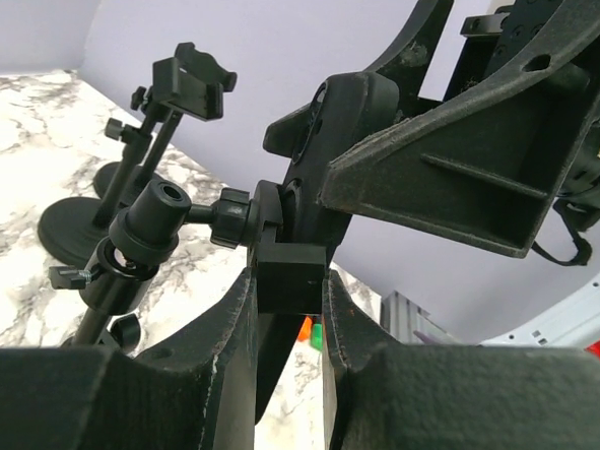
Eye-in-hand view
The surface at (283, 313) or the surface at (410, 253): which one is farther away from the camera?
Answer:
The surface at (410, 253).
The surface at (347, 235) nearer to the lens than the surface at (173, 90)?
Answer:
No.
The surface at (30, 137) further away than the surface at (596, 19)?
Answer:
Yes.
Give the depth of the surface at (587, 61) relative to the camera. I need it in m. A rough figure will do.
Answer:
0.13 m.
